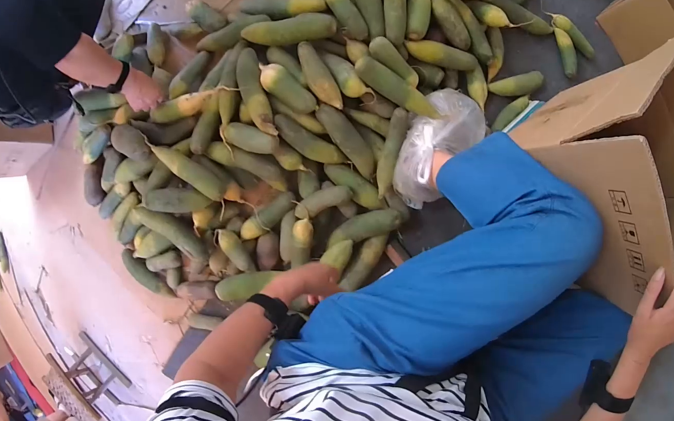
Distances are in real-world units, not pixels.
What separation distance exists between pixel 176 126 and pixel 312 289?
1.754 feet

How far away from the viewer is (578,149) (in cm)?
30.0

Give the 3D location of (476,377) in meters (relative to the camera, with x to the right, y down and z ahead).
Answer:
(0.184, 0.229, 0.353)

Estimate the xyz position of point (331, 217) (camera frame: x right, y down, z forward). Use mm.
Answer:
(-12, 17, 768)

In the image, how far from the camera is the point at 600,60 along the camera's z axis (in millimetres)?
660

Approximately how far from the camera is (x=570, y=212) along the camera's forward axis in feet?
0.926

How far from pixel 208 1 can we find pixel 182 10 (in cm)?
9.4

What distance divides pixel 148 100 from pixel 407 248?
2.338 ft

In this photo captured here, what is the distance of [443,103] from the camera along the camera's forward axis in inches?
25.14

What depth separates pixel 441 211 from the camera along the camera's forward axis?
2.411ft

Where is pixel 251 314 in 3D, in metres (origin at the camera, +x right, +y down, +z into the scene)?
(-0.112, 0.136, 0.386)

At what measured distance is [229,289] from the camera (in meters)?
0.703

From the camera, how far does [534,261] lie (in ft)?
0.950

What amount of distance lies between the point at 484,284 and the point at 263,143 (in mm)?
523

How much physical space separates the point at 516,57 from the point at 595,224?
2.087ft

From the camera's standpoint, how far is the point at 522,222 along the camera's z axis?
1.057 ft

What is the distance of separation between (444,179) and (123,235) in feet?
2.806

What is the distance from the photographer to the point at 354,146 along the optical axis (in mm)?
673
